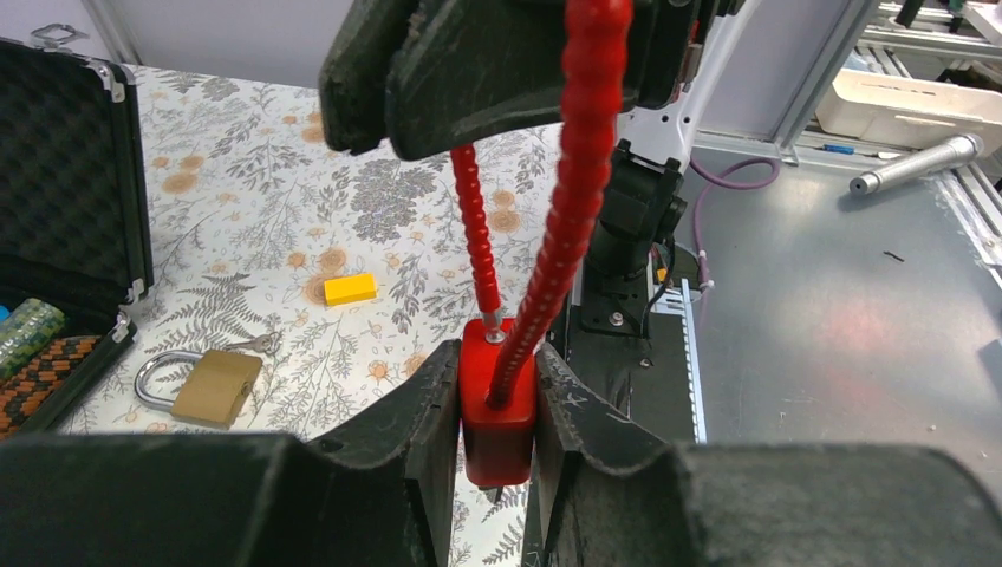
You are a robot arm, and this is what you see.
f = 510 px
- Let me check the distance from the small key located at (262,343) to the brass padlock located at (218,386).
[1] 61 millimeters
[2] 94 millimeters
- 1
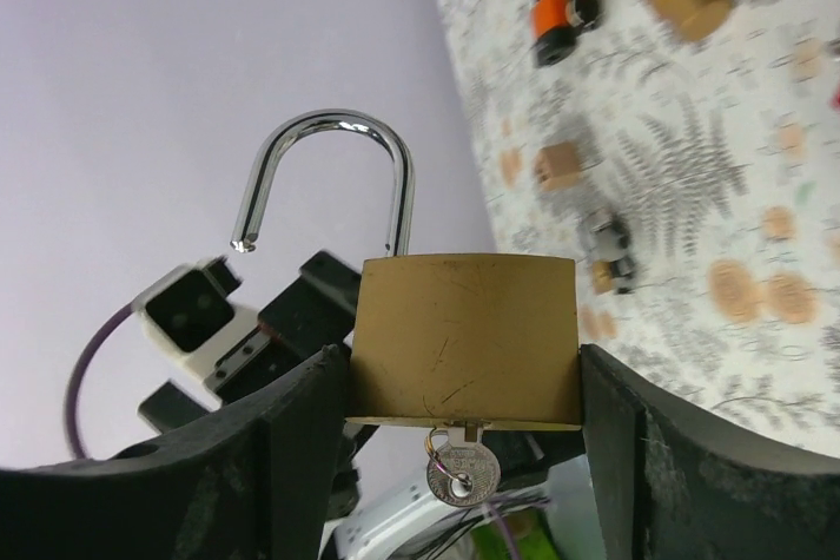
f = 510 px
- Let me check the distance from the wooden cube located at (555,164) to the brass padlock located at (465,333).
[1] 160 millimeters
[2] 1445 millimeters
[3] 693 millimeters
[4] 333 millimeters
- 4
